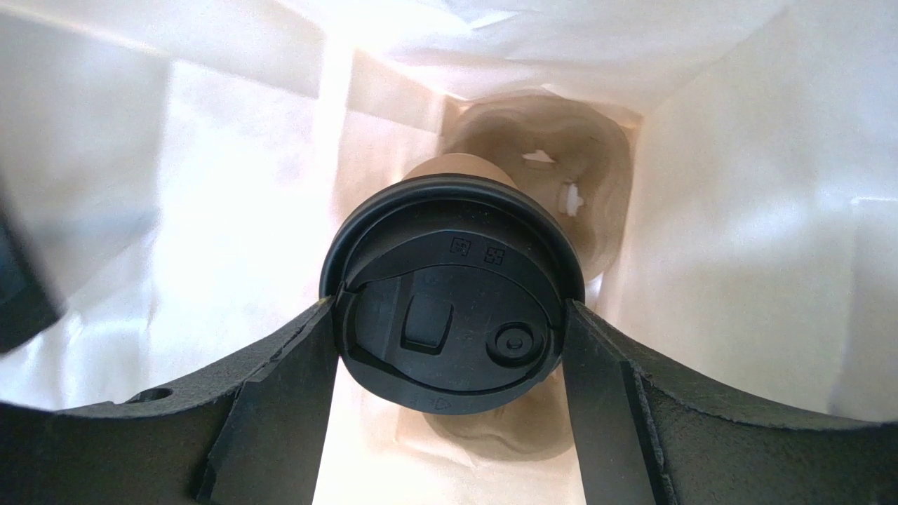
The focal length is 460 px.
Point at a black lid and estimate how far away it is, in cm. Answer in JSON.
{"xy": [453, 275], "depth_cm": 13.0}
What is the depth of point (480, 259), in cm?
12.9
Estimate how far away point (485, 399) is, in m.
0.145
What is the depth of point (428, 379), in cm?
14.3
